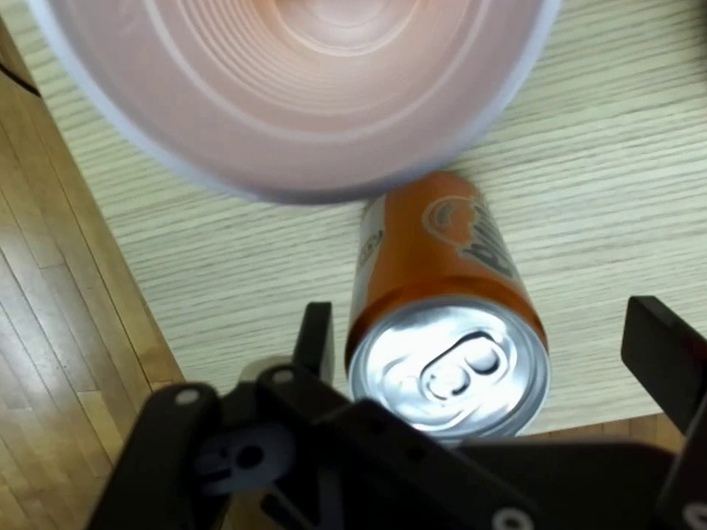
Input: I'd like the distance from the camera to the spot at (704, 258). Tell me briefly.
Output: That's 22.6 centimeters.
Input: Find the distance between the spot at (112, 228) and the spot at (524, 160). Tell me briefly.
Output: ~17.9 centimeters
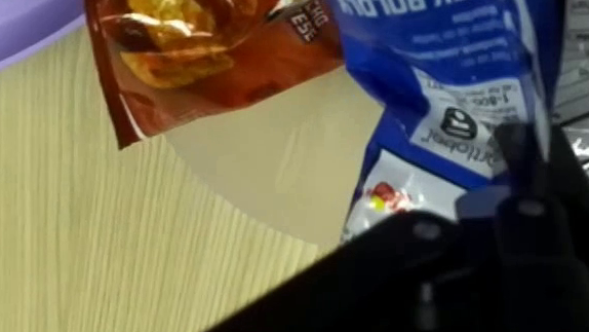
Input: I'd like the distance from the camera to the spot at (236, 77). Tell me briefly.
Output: That's 24.0 centimeters.
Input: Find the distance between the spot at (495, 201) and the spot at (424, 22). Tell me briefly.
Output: ~3.8 centimeters
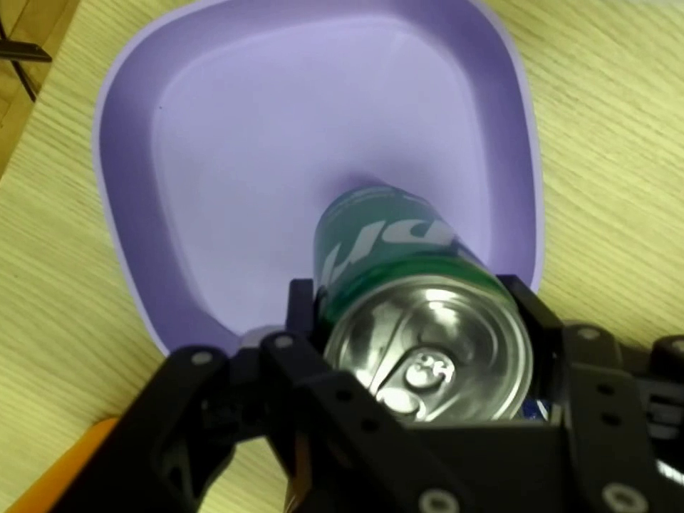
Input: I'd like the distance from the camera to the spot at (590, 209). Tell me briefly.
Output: That's 24.7 centimeters.
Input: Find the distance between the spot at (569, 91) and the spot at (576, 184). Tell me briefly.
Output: ~4.1 centimeters
